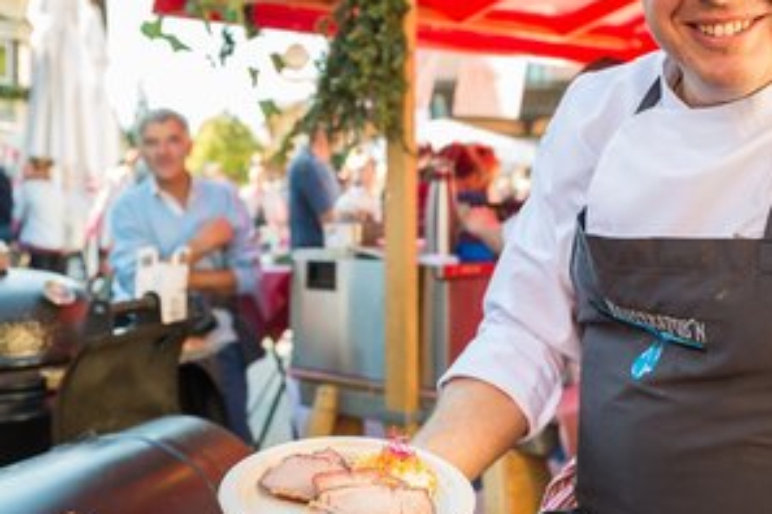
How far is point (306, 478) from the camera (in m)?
1.50
